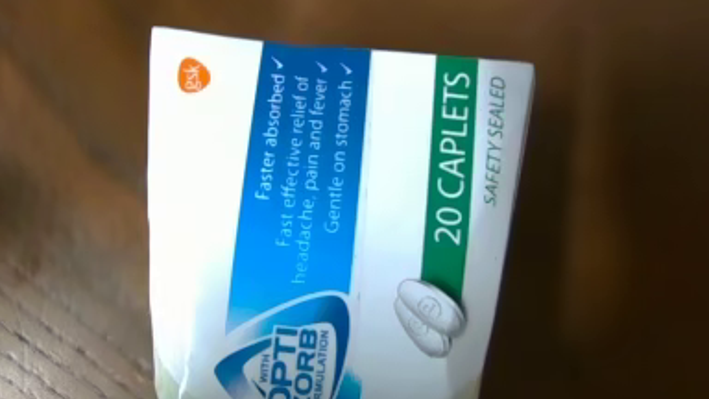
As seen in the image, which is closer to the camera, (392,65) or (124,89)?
(392,65)

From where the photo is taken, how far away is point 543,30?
0.142 meters

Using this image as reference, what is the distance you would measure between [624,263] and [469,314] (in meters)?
0.079

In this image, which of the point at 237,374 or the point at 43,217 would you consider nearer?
the point at 237,374

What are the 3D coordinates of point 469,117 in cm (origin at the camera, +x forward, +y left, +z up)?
(7.7, -1.4, 1.0)

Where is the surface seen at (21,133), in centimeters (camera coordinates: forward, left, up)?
(12.7, 7.3, 1.4)

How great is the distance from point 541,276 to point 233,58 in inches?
3.53

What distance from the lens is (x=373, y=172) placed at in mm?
74

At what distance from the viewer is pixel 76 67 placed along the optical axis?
0.130 m

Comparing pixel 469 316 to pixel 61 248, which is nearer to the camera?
pixel 469 316

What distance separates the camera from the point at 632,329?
136 millimetres

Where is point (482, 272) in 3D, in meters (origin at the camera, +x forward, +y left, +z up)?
(0.074, -0.016, -0.009)

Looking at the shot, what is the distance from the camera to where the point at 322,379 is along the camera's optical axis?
0.070 meters

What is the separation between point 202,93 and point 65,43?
7.5 cm

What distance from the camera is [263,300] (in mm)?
70

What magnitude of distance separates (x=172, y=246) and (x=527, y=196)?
3.52 inches

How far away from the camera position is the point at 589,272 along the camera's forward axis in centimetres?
13.7

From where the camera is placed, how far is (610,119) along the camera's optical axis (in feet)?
0.464

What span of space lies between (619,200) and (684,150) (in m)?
0.019

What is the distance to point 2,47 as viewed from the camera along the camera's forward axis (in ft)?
0.420

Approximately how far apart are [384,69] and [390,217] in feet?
0.062
